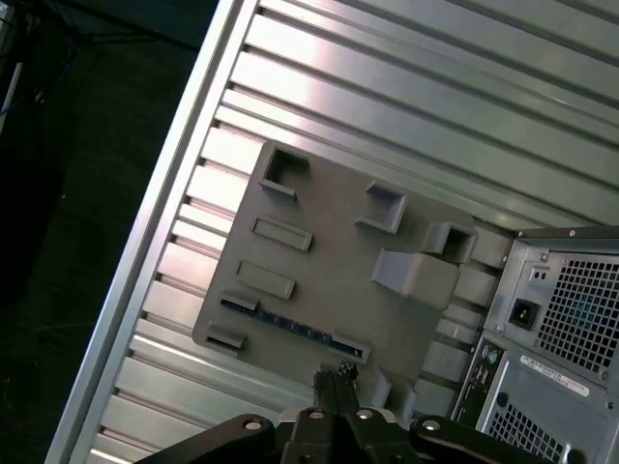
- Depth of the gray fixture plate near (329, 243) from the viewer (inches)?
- Roughly 14.4 inches
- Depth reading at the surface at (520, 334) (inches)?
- Roughly 12.9 inches
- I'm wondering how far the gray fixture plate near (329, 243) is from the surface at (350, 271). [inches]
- Roughly 1.3 inches
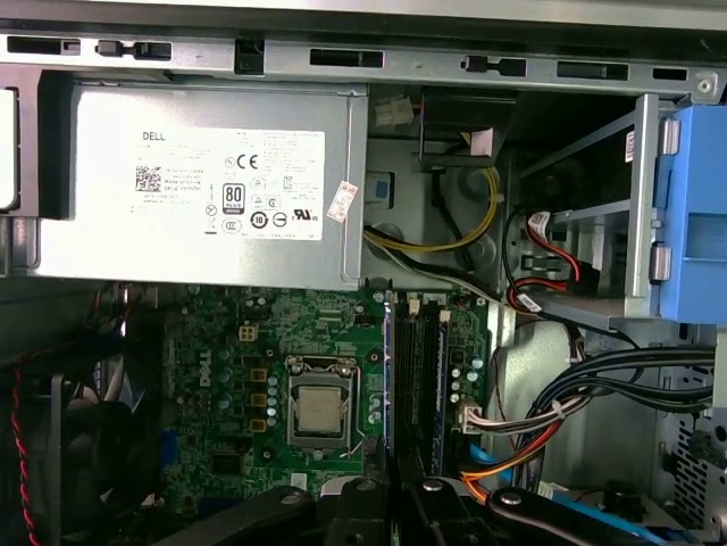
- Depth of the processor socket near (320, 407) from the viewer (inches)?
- Roughly 12.6 inches
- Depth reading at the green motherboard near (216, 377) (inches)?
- Roughly 12.7 inches
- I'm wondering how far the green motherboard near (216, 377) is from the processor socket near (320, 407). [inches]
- Roughly 3.1 inches
